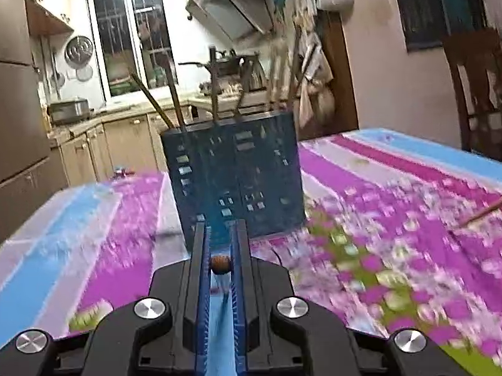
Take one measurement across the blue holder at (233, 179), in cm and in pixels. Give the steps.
Real size ≈ 14.4 cm
Edges: (172, 188), (300, 168)
Apparent size = √((300 - 172)² + (188 - 168)²) = 130 px
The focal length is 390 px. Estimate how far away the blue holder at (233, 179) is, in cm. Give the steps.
Depth = focal length × real size / apparent size = 390 × 14.4 / 130 = 43.2 cm
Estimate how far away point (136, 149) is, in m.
3.240
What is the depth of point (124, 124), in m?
3.222
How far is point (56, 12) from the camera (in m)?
2.763
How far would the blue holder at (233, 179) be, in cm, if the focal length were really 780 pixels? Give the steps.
Depth = focal length × real size / apparent size = 780 × 14.4 / 130 = 86.4 cm
